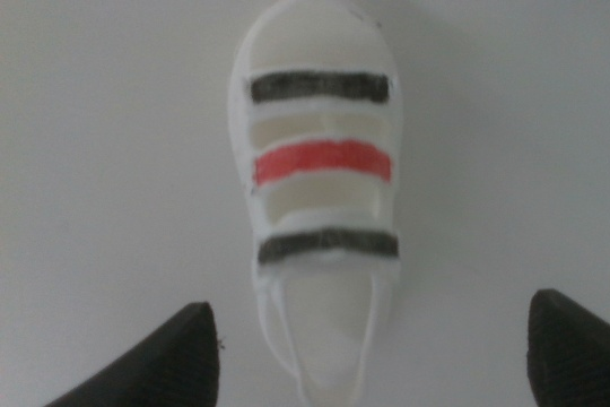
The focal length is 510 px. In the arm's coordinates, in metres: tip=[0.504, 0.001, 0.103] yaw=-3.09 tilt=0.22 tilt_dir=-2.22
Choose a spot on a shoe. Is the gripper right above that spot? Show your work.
Shoe: pixel (314, 94)
Going straight down, the gripper lands at: (360, 275)
Error right in the picture ~ -0.010 m
Error up in the picture ~ 0.054 m
Picture right, in the arm's axes = (cos(yaw), sin(yaw)) = (cos(-3.09), sin(-3.09)) = (-0.999, -0.052)
Picture up, in the arm's axes = (-sin(yaw), cos(yaw)) = (0.052, -0.999)
Move = error right * picture right + error up * picture up = -0.010 * (-0.999, -0.052) + 0.054 * (0.052, -0.999) = (0.013, -0.053) m
Goal = tip + move = (0.504, 0.001) + (0.013, -0.053) = (0.517, -0.052) m
Distance to move = sqrt(0.013**2 + (-0.053)**2) = 0.055 m
Lined up (within 0.02 m)? 0.055 >= 0.02, so no
